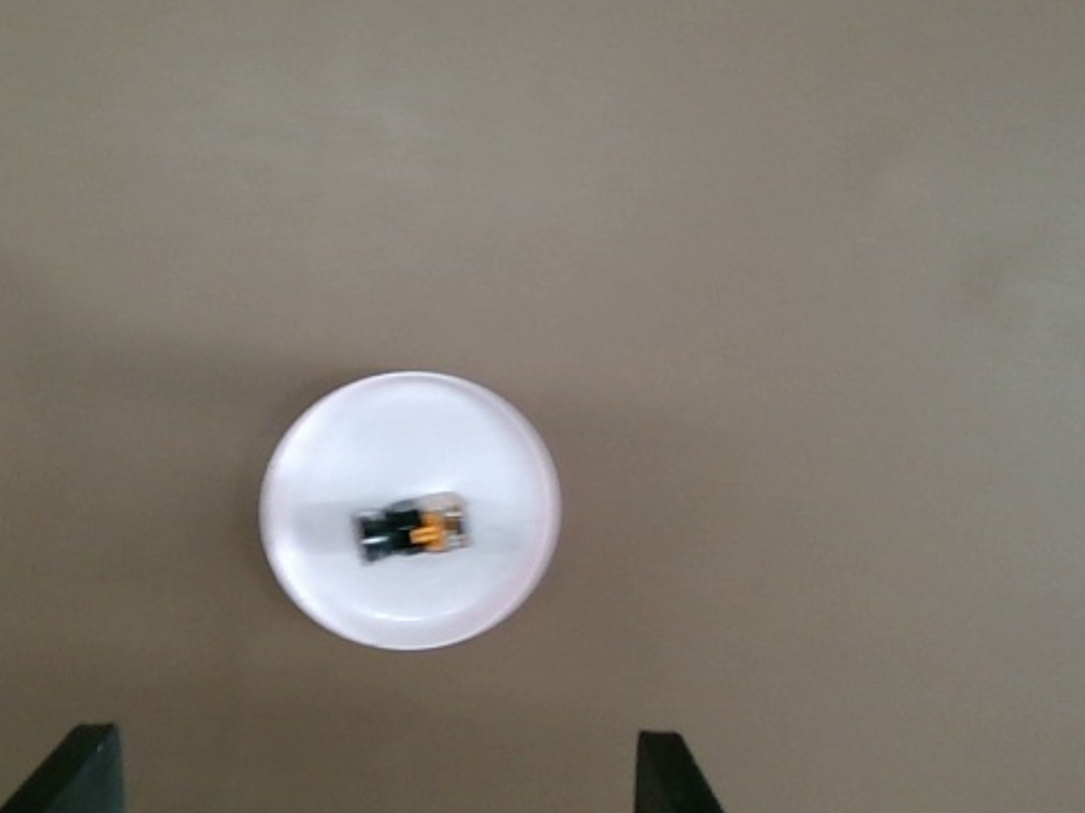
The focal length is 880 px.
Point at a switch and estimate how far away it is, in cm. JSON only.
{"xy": [413, 531], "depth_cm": 54.5}
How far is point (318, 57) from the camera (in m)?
0.518
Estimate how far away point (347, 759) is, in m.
0.611
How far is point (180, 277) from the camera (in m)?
0.539
